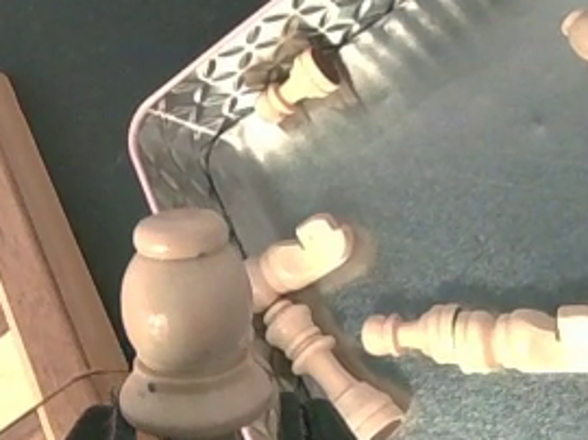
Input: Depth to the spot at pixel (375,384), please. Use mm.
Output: 257 mm
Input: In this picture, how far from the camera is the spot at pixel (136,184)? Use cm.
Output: 30.9 cm
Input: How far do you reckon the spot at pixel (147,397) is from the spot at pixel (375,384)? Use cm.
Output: 17.8 cm
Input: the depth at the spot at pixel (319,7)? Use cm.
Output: 24.8 cm
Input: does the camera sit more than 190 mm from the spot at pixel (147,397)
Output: no
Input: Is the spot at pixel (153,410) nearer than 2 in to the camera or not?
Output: no
